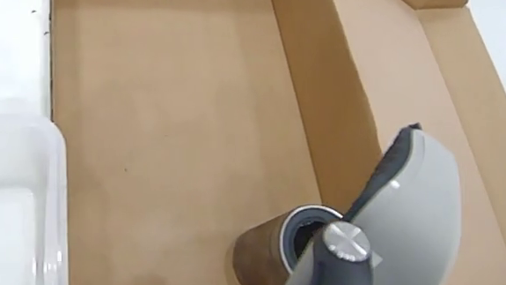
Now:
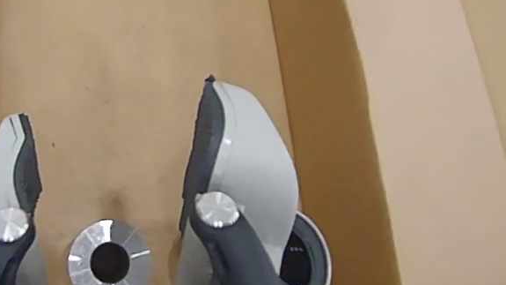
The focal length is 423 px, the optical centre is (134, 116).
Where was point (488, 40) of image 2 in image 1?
[460, 87]
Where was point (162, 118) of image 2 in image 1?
[210, 149]
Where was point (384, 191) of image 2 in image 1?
hidden
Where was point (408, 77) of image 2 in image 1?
[402, 114]
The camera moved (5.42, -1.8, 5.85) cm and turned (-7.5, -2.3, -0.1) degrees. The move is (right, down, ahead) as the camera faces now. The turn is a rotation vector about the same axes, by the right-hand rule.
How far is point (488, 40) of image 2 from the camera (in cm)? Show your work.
Match in image 1: (460, 87)
Lens distortion: too large to triangulate
Depth ≈ 33.8 cm
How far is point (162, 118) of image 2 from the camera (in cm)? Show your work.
Match in image 1: (210, 149)
Lens distortion: small
With the camera's turn undone = (210, 149) rotated by (7.5, 2.3, 0.1) degrees = (228, 94)
Disparity in x = 228 − 162 = 66 px
Pixels from centre = 228 − 134 = 94 px
Depth = (focal length × move right − pixels from centre × move ahead) / disparity = (423 × 5.42 − 94 × 5.85) / 66 = (2292.66 − 549.9) / 66 = 1742.76 / 66 = 26.4 cm
